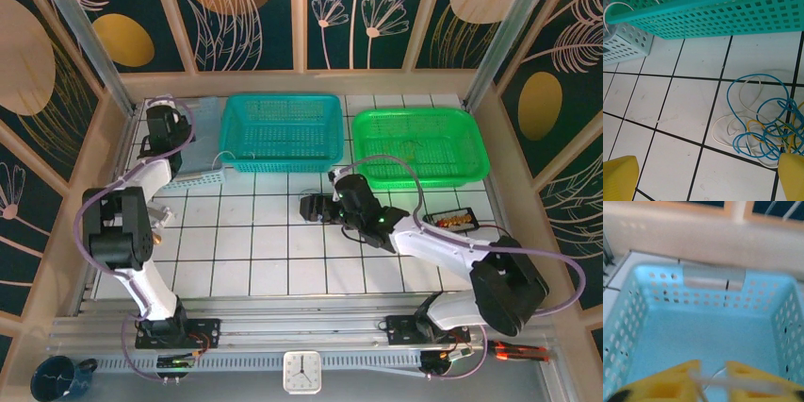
### How far sideways must you move the gripper to be aligned with the light blue basket at <700, 332>?
left: 15mm

### How far ahead, along the approach direction, is the light blue basket at <700, 332> from the gripper fingers?
approx. 161mm

